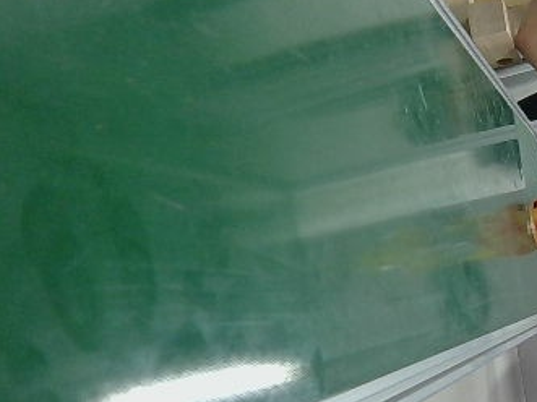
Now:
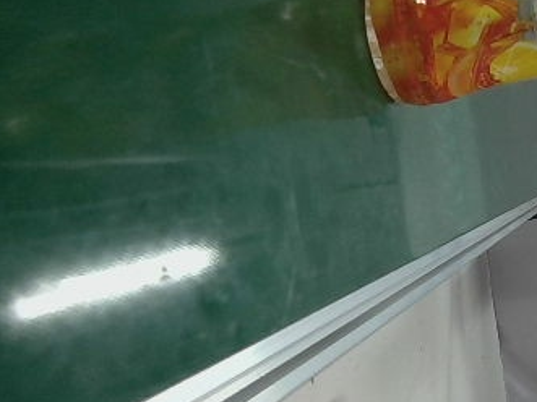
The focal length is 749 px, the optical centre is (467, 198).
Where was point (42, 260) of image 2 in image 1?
[332, 308]
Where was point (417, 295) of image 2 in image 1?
[479, 364]
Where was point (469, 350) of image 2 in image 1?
out of view
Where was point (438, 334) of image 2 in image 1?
out of view
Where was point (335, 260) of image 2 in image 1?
[433, 329]
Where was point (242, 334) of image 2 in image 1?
[396, 363]
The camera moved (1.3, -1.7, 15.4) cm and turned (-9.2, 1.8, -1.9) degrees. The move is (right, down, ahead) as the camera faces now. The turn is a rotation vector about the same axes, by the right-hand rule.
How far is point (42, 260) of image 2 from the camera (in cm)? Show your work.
Same point in image 1: (332, 308)
Lens distortion: small
Corrected for the turn = (332, 308) rotated by (9.2, -1.8, 1.9) degrees = (307, 182)
Shift in x = 307 - 42 = 265 px
Pixels from centre = 307 - 467 = -160 px
Depth = (focal length * move right - pixels from centre * move ahead) / shift = (749 * 1.3 - (-160) * 15.4) / 265 = (973.7 - (-2464)) / 265 = 3437.7 / 265 = 13.0 cm
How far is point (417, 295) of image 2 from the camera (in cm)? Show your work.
Same point in image 1: (479, 364)
Lens distortion: small
Corrected for the turn = (479, 364) rotated by (9.2, -1.8, 1.9) degrees = (452, 241)
Shift in y = 241 - 295 = -54 px
Pixels from centre = 241 - 198 = 43 px
Depth = (focal length * move down - pixels from centre * move ahead) / shift = (749 * (-1.7) - 43 * 15.4) / (-54) = (-1273.3 - 662.2) / (-54) = -1935.5 / (-54) = 35.8 cm
